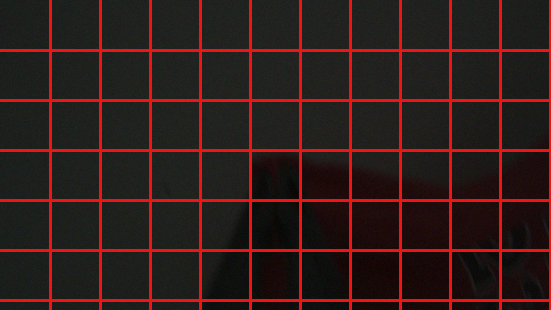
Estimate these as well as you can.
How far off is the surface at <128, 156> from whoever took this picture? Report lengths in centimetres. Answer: Maybe 18.3 cm.
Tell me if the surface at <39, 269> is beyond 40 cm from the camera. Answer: no
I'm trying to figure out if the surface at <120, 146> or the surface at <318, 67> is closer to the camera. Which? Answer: The surface at <120, 146>, by the look of it.
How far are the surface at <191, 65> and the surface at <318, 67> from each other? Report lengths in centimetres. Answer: About 10.6 cm, straight-line.
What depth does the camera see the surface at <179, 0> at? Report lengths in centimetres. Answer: It's 18.4 cm away.
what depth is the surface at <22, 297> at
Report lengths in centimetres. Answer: It's about 16.5 cm away.
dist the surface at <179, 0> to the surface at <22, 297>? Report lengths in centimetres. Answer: Approximately 21.9 cm.
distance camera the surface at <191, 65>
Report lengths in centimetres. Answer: Somewhere near 19.4 cm.
